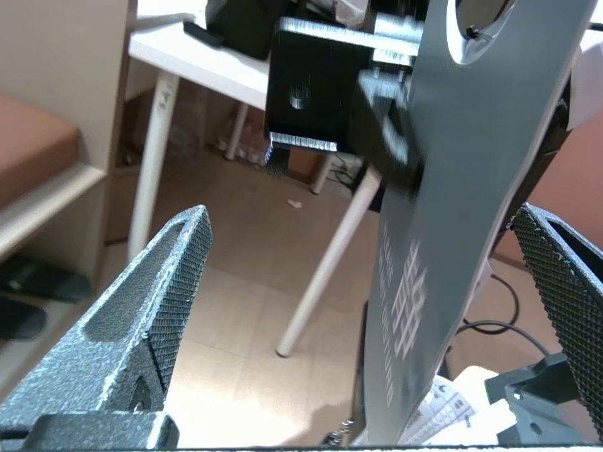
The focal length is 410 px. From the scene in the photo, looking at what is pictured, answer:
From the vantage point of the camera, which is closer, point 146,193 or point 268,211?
point 146,193

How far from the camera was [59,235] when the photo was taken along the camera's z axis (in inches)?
39.51

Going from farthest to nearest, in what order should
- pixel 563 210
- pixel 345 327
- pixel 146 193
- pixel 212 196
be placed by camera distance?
pixel 563 210, pixel 212 196, pixel 345 327, pixel 146 193

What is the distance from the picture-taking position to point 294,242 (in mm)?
1691

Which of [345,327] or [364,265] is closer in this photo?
[345,327]

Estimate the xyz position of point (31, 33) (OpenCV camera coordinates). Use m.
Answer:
(-0.487, -0.347, 0.772)

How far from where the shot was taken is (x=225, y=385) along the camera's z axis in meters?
1.073

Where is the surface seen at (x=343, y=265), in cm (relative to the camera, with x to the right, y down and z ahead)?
(17.3, 16.8, 169.6)

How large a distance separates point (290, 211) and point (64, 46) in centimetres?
118.2

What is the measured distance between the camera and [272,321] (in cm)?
130.7

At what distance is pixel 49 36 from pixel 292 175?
4.659 feet

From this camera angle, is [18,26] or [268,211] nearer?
[18,26]

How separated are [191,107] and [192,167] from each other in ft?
0.849

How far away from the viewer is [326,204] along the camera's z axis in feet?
6.715

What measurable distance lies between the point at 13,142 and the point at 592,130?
2.127 metres

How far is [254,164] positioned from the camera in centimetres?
207.9

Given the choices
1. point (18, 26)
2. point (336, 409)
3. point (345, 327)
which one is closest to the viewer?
point (18, 26)

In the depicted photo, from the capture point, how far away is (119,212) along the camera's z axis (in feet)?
4.103

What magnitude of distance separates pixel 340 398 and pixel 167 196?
3.210ft

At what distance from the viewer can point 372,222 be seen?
2.087 metres

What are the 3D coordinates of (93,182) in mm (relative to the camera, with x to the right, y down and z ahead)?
(-429, -88, 874)

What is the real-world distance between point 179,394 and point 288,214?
3.232 ft

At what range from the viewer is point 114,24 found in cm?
74.6
